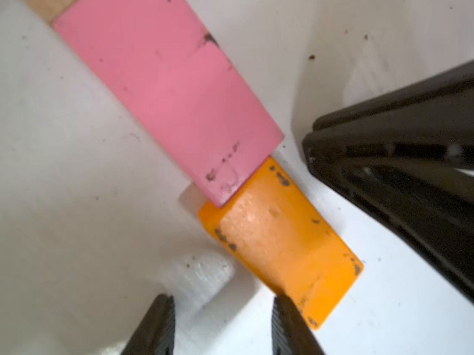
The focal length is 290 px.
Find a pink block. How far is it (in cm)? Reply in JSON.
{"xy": [131, 28], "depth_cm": 6.9}
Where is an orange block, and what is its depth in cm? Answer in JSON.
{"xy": [270, 226], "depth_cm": 8.9}
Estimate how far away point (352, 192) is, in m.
0.092
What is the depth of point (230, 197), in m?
0.084
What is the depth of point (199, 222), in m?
0.091
